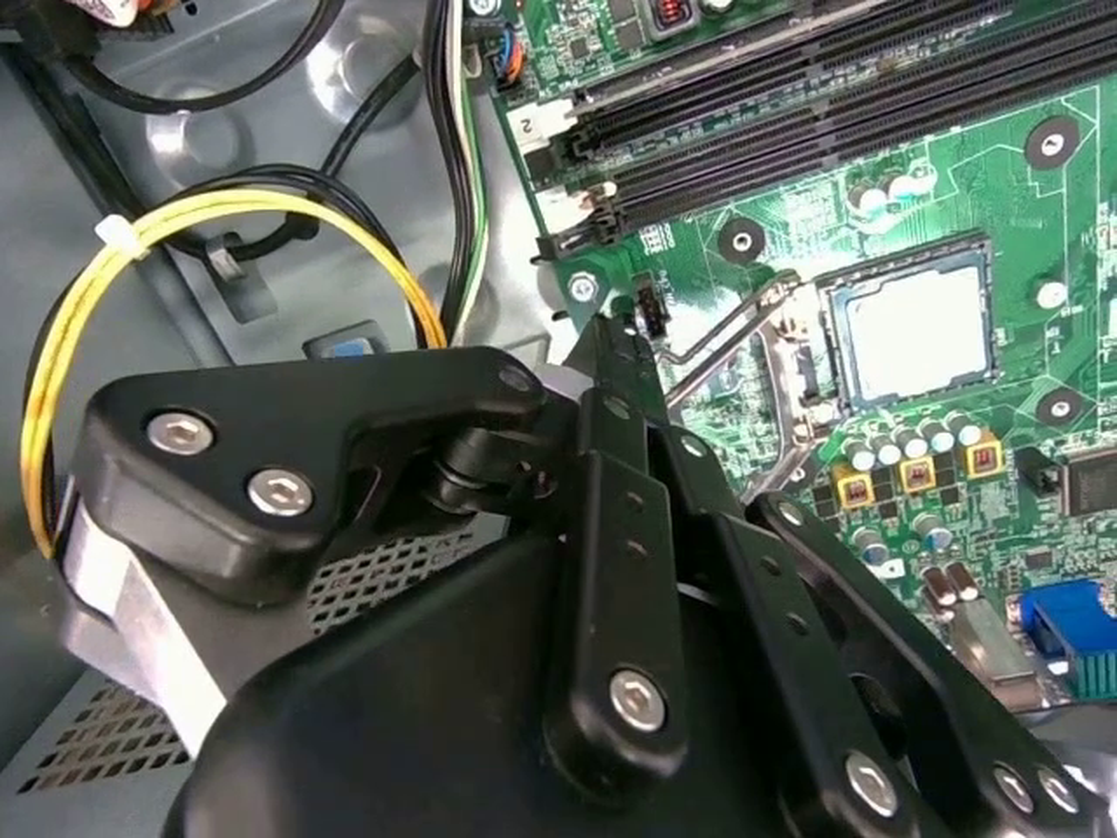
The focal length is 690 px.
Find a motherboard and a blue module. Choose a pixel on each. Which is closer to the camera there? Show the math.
Motherboard: at (843, 205), depth ≈ 17.2 cm
Blue module: at (1065, 618), depth ≈ 21.1 cm
Comparison: 17.2 < 21.1
Answer: motherboard
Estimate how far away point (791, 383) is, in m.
0.19
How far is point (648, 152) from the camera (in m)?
0.17
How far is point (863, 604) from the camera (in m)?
0.10
